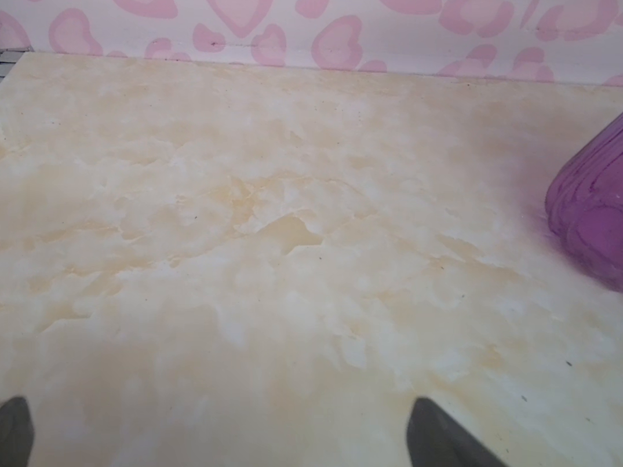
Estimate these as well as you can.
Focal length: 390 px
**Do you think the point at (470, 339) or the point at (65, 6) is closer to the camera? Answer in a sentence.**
The nearer to the camera, of the point at (470, 339) and the point at (65, 6), is the point at (470, 339).

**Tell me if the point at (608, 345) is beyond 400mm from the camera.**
no

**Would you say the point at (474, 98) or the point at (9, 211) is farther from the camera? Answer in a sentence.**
Between the point at (474, 98) and the point at (9, 211), the more distant from the lens is the point at (474, 98).

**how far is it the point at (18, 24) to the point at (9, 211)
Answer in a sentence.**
A string stretched from the point at (18, 24) to the point at (9, 211) would measure 272mm.

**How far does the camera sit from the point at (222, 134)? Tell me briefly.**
The point at (222, 134) is at a depth of 319mm.

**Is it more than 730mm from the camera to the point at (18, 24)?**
no

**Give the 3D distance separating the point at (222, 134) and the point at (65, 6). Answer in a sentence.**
From the point at (222, 134) to the point at (65, 6) it is 240mm.

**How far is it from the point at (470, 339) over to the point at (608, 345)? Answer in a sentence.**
The real-world distance between the point at (470, 339) and the point at (608, 345) is approximately 78mm.

